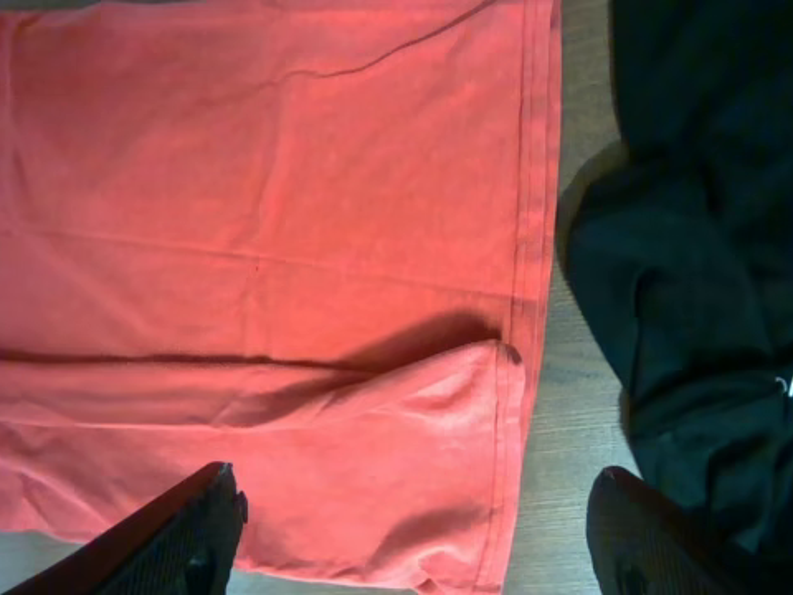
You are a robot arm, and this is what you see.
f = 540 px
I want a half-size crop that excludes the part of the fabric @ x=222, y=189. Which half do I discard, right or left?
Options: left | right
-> left
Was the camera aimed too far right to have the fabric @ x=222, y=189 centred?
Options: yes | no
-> yes
